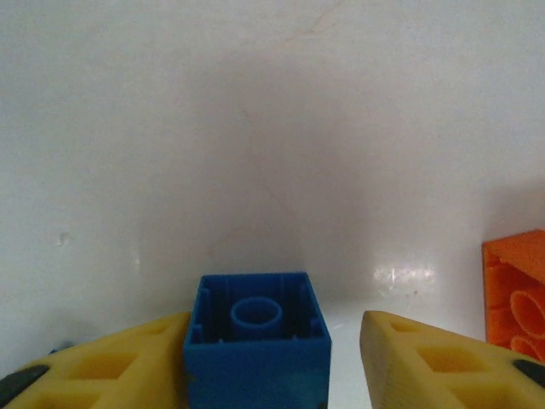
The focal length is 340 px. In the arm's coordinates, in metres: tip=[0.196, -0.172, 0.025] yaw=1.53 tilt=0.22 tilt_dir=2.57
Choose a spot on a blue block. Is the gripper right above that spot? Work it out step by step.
Blue block: at (257, 358)
Where the gripper would land: (278, 328)
Error right in the picture: about -0.007 m
Error up in the picture: about 0.009 m (measured parallel to the ground, though from here the point appears below the landing spot)
Picture right, in the arm's axes = (cos(yaw), sin(yaw)) = (cos(1.53), sin(1.53)) = (0.041, 0.999)
Picture up, in the arm's axes = (-sin(yaw), cos(yaw)) = (-0.999, 0.041)
Move = error right * picture right + error up * picture up = -0.007 * (0.041, 0.999) + 0.009 * (-0.999, 0.041) = (-0.009, -0.007) m
Target = tip + move = (0.196, -0.172) + (-0.009, -0.007) = (0.187, -0.179) m
Length of the move = sqrt((-0.009)^2 + (-0.007)^2) = 0.011 m
Lined up (within 0.02 m)? 0.011 < 0.02, so yes
